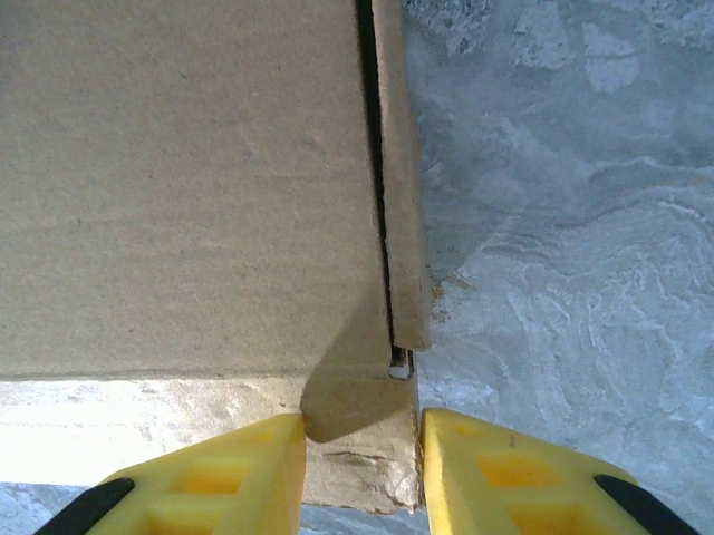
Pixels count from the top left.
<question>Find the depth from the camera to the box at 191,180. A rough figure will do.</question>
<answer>85 mm.</answer>
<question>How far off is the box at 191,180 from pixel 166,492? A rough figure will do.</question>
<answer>55 mm.</answer>
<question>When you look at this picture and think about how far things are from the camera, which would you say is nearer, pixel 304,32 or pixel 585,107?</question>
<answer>Pixel 304,32.</answer>
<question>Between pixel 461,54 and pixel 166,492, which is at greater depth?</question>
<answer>Pixel 461,54.</answer>
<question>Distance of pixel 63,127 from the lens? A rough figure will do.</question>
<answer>88 mm.</answer>
